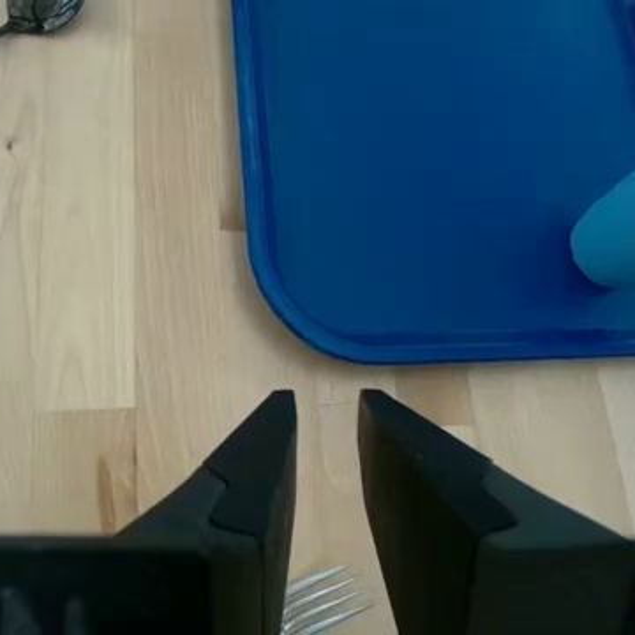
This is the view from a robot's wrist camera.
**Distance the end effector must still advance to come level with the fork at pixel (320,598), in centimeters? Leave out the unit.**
12.4

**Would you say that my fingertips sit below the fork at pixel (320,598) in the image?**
no

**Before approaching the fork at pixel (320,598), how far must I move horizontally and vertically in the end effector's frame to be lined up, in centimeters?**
0.8 to the right / 17.8 down

